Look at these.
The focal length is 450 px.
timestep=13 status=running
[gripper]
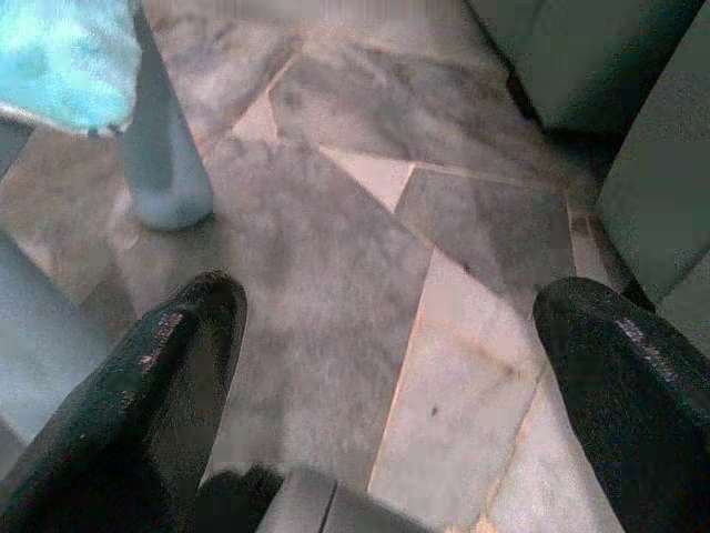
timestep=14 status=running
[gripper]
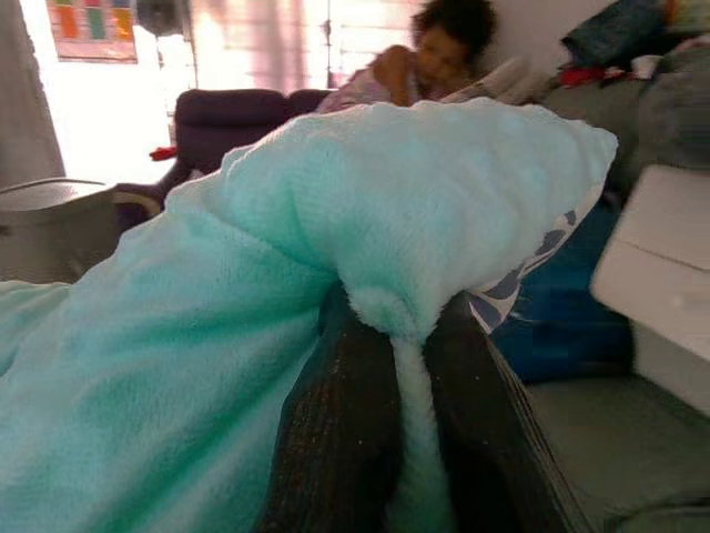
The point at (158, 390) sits 80 mm from the camera.
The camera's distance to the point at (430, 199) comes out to 76 mm.
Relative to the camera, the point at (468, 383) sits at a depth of 61 mm.
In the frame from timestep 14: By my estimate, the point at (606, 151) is 138 mm from the camera.
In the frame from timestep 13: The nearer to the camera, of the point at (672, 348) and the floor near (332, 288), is the point at (672, 348).
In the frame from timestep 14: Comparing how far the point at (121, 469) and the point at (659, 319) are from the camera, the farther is the point at (659, 319).
